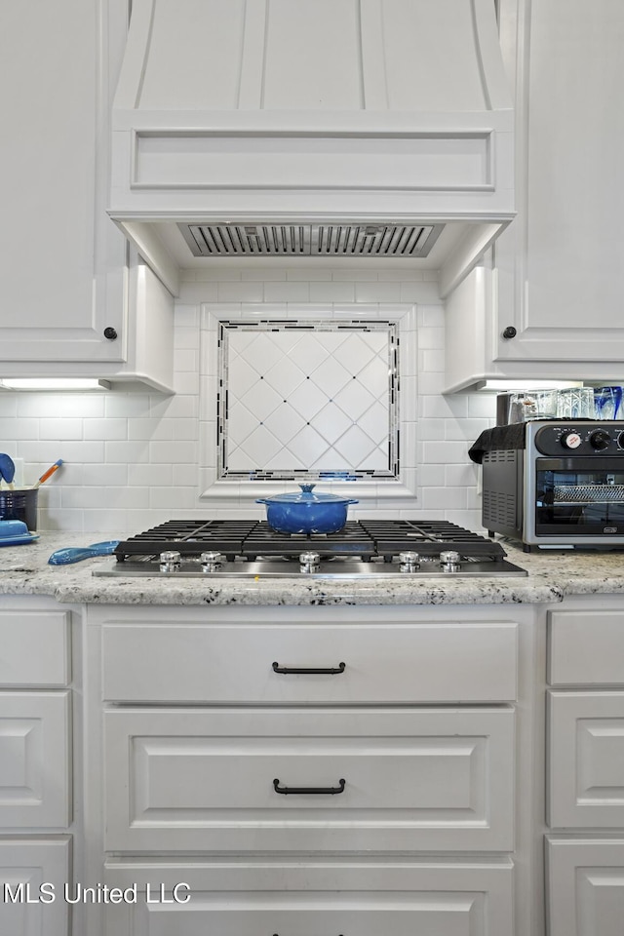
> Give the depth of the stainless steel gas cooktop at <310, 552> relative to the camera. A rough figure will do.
148 centimeters.
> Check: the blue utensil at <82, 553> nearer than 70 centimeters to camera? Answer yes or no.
No.
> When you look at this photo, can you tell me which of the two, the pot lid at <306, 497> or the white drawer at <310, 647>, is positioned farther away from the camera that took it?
The pot lid.
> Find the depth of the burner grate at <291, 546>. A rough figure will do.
153 centimeters.
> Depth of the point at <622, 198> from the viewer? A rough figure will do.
172 centimeters.
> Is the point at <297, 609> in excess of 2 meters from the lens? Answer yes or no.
No.
